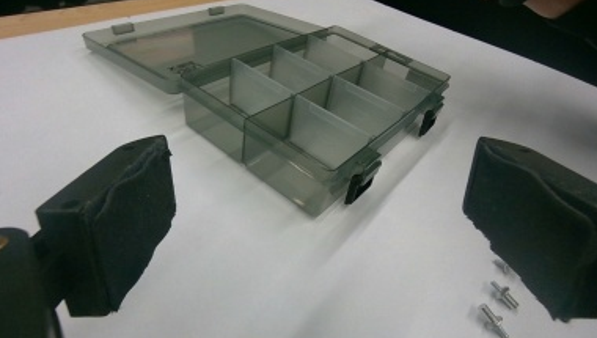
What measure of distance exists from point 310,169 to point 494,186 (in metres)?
0.114

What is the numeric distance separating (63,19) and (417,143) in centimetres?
41.5

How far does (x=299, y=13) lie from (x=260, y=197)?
35.0 cm

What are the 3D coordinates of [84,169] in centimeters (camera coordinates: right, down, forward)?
(-13.4, 0.0, 21.0)

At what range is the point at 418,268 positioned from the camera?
20.0 centimetres

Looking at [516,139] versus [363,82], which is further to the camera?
[516,139]

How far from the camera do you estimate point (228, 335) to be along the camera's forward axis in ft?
0.510

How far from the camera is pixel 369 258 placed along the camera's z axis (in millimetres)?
200

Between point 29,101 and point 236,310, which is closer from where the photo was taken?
point 236,310

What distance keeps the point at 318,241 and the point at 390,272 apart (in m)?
0.045

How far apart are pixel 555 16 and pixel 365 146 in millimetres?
238

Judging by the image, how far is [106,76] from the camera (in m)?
0.287

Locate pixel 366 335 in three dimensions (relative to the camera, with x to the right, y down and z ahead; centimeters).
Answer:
(3.3, 8.1, 16.6)

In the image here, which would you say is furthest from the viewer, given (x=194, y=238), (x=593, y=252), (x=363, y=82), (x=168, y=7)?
(x=168, y=7)

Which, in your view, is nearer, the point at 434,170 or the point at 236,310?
the point at 236,310

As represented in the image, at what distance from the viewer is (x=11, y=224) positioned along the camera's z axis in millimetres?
174

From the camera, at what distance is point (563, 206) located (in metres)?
0.067

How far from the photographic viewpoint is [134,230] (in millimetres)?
74

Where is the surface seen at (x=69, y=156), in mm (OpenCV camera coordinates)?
(-146, -8, 215)

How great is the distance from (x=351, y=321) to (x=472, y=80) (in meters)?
0.353

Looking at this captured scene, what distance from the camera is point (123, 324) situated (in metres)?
0.151

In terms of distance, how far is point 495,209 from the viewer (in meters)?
0.082

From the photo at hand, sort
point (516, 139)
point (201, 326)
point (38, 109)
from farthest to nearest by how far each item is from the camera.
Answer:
point (516, 139) → point (38, 109) → point (201, 326)
